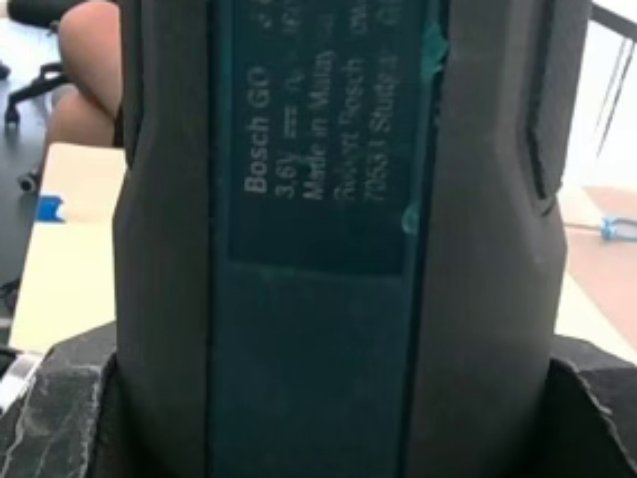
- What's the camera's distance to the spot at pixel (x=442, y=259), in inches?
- Roughly 2.5 in from the viewpoint.
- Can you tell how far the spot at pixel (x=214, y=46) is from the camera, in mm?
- The spot at pixel (x=214, y=46) sits about 60 mm away.
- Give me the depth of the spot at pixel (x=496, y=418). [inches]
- I'd say 2.8 in.
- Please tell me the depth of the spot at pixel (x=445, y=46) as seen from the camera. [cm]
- Roughly 5.9 cm from the viewpoint.
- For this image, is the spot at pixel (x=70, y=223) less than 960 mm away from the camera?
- yes
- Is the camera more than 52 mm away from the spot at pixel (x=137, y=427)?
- yes
